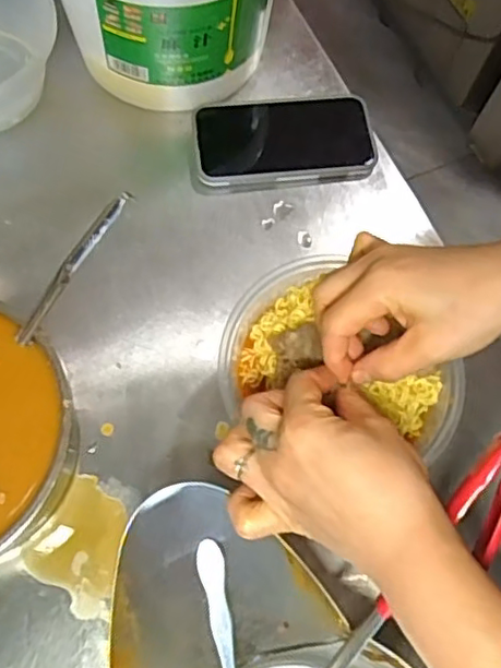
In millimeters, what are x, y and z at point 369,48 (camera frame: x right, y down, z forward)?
(313, -750, 1656)

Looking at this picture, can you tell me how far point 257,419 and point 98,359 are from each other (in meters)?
0.196

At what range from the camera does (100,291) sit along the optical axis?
56.7cm

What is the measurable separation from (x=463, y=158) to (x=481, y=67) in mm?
231

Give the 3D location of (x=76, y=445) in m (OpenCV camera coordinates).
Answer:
(-0.132, 0.082, 0.521)

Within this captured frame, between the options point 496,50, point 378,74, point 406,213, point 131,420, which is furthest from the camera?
point 378,74

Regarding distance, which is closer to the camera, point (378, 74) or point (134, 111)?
point (134, 111)

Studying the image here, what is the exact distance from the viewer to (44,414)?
433 millimetres

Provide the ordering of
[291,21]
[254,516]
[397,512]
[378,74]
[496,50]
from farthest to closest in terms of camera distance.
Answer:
[378,74], [496,50], [291,21], [254,516], [397,512]

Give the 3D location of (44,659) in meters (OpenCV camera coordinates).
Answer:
(-0.138, 0.215, 0.481)

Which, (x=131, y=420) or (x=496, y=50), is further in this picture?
(x=496, y=50)

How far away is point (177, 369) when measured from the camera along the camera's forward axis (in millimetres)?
543

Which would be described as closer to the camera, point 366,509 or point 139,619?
point 366,509

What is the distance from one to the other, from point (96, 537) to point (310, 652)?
0.544ft

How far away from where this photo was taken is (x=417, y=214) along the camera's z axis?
58.1 cm

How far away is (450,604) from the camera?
319 millimetres

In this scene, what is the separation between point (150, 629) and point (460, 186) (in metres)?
1.343

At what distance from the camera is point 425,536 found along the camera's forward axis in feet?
1.098

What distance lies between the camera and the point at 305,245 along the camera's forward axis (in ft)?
1.910

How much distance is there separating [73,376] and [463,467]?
314 millimetres

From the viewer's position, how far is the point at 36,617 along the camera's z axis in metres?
0.488

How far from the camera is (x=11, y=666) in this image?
1.576ft

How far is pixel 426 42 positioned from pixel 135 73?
1218mm
